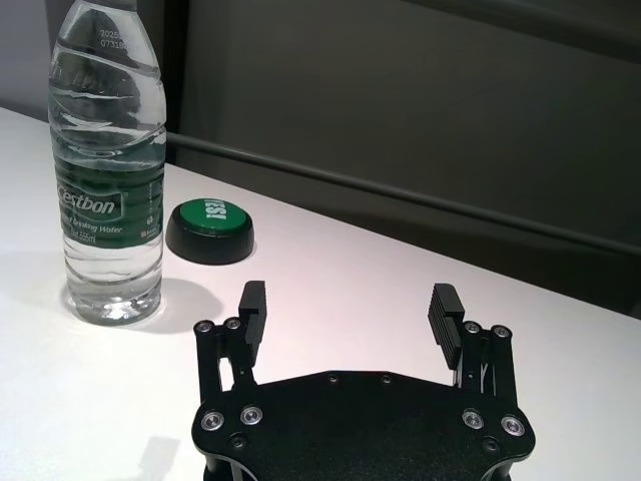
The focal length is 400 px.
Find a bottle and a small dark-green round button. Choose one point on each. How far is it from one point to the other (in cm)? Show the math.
Bottle: pixel (107, 110), depth ≈ 20.4 cm
Small dark-green round button: pixel (210, 230), depth ≈ 36.9 cm
Difference in the image plane ≈ 5.8 cm
Depth difference = 36.9 - 20.4 = 16.5 cm
Total distance = sqrt(difference in the image plane^2 + depth difference^2) = sqrt(5.8^2 + 16.5^2) = 17.5 cm
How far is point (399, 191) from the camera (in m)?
0.83
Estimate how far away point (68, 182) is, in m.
0.22
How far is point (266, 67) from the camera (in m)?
0.93
